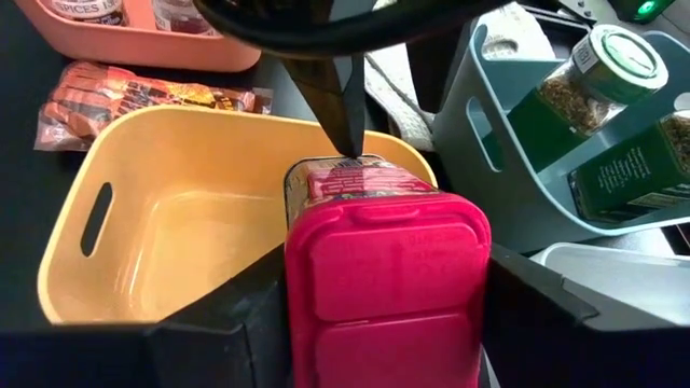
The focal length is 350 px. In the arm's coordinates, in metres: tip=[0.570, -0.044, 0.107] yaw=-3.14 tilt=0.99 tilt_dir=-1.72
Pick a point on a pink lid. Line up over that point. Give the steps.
Pink lid: pixel (384, 268)
Going straight down, the gripper lands at: (379, 253)
Gap right in the picture ≈ -0.009 m
Gap up in the picture ≈ -0.018 m
Picture right, in the arm's axes = (cos(yaw), sin(yaw)) = (cos(-3.14), sin(-3.14)) = (-1.000, -0.002)
Picture up, in the arm's axes = (-sin(yaw), cos(yaw)) = (0.002, -1.000)
Move = gap right × picture right + gap up × picture up = -0.009 × (-1.000, -0.002) + (-0.018) × (0.002, -1.000) = (0.009, 0.018) m
New position = tip + move = (0.570, -0.044) + (0.009, 0.018) = (0.579, -0.026) m
Distance to move = √(0.009² + 0.018²) = 0.02012 m
Already lined up (within 0.02 m)? 0.02012 ≥ 0.02, so no
